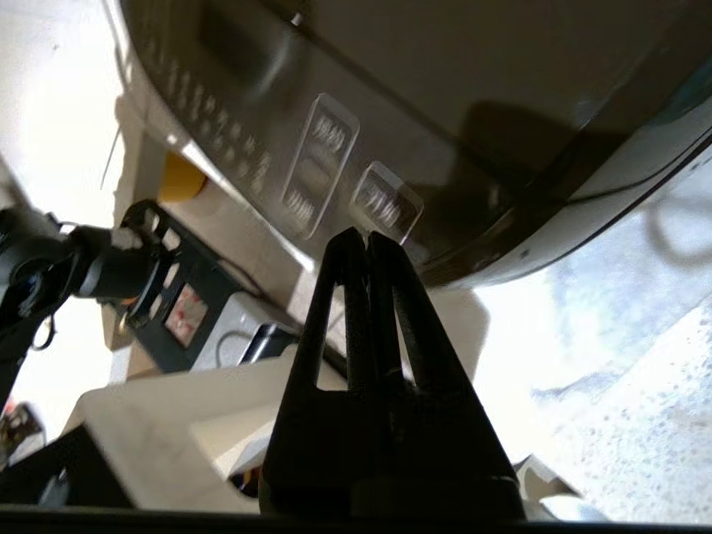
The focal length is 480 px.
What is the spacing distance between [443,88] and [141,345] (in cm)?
53.5

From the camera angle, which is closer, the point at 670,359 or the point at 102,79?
the point at 670,359

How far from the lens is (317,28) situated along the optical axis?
13.3cm

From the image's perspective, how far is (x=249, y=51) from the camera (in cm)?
15.5

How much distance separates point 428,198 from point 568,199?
33 mm

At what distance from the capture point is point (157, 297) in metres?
0.533

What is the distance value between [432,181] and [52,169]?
2.775 ft

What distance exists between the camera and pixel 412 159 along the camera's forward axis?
12.6 centimetres

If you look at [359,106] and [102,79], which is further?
[102,79]

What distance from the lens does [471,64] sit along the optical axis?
111 mm

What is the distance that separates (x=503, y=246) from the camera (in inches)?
4.89

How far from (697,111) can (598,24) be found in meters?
0.032

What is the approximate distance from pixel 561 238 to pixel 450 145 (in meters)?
0.041

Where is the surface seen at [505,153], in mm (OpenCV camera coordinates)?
(34, -26, 113)

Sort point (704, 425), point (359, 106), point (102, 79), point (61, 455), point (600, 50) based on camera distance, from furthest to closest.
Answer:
point (102, 79) > point (704, 425) > point (61, 455) > point (359, 106) > point (600, 50)

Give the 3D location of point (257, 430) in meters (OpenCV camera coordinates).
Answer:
(-0.067, 0.111, 0.322)

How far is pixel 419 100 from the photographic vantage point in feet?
0.395

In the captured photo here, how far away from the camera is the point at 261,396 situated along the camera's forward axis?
32.8 centimetres

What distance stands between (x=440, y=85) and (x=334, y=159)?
0.039m

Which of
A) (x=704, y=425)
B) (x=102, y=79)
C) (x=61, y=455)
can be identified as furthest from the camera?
(x=102, y=79)

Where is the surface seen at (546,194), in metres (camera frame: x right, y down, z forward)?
(0.043, -0.016, 0.113)

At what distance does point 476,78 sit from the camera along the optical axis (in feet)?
0.364

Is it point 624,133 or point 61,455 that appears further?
point 61,455
